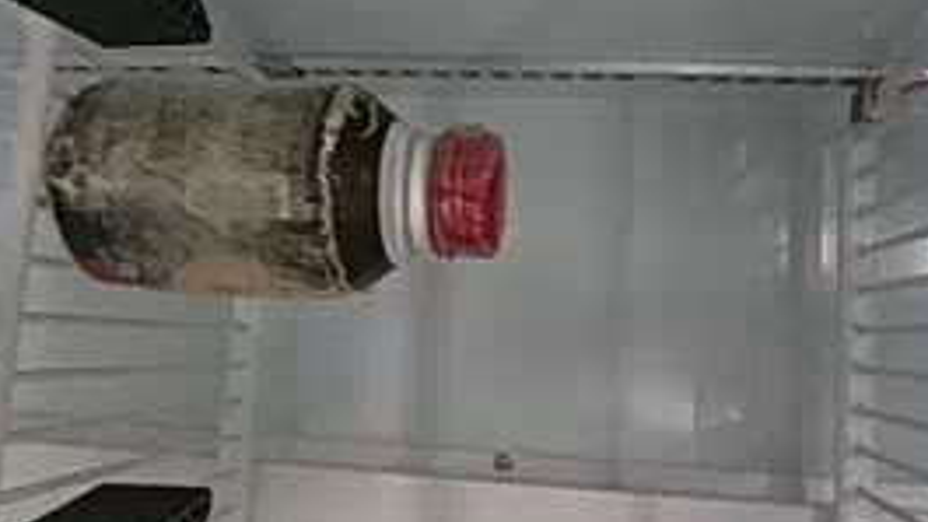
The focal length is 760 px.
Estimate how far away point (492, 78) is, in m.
0.36
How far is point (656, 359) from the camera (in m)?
0.36
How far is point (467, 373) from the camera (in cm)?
37.4
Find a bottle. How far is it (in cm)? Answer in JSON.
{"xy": [236, 187], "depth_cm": 20.6}
